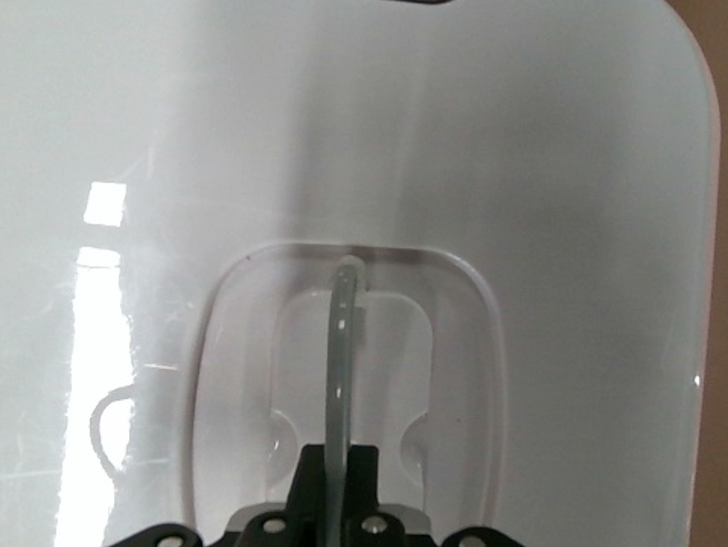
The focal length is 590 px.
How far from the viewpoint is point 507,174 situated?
0.676 ft

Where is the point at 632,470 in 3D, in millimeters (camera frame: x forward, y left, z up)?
(215, -99, -72)

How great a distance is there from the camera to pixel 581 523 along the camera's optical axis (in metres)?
0.21

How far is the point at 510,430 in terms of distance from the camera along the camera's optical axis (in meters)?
0.21

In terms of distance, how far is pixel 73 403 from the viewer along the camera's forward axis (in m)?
0.19

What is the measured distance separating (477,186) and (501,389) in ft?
0.24

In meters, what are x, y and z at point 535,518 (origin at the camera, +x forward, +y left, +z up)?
(0.212, -0.062, -0.088)

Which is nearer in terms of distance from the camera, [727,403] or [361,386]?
[361,386]

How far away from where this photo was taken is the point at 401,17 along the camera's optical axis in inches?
7.73

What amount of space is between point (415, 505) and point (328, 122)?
13.6 centimetres

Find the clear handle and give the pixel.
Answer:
(340, 329)

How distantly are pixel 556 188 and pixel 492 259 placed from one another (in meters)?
0.03

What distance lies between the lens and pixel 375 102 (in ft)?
0.66

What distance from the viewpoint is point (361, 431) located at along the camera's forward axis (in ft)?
0.67

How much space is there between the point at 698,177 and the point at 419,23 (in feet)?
0.36

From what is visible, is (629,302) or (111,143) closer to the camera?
(111,143)

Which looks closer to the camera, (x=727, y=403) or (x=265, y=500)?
(x=265, y=500)

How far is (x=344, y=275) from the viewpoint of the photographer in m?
0.18
